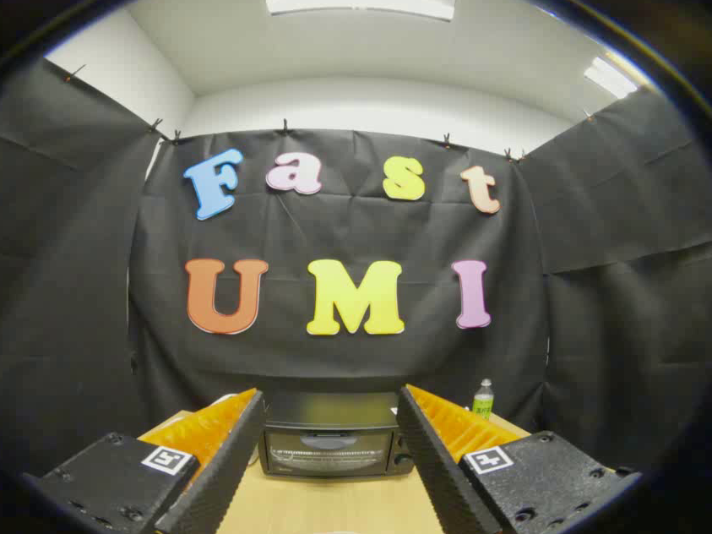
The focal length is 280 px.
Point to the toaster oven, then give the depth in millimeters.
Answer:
(331, 444), 403 millimeters

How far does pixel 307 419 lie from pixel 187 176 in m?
1.177

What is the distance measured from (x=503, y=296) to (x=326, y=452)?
972mm

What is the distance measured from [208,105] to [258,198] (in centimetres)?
117.0

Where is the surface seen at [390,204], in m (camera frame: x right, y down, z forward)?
(0.145, -0.295, 1.112)

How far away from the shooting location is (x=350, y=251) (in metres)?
1.027

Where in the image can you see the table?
[369,504]

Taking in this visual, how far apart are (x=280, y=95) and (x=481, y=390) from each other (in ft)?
6.648

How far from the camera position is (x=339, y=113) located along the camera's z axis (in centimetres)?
135.7

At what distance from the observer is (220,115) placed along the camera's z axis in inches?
51.01

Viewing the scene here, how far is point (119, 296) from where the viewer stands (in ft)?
2.389

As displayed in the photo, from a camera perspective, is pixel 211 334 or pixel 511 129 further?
pixel 511 129

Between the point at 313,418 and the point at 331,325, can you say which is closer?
the point at 313,418

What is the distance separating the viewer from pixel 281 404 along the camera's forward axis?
535 mm

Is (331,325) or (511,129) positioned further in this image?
(511,129)

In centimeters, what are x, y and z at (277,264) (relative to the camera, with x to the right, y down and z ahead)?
(-28.0, -1.5, 96.2)

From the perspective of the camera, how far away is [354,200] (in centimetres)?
109.1

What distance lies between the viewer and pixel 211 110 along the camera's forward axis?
4.333 feet

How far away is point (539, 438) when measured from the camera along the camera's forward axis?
0.062 meters
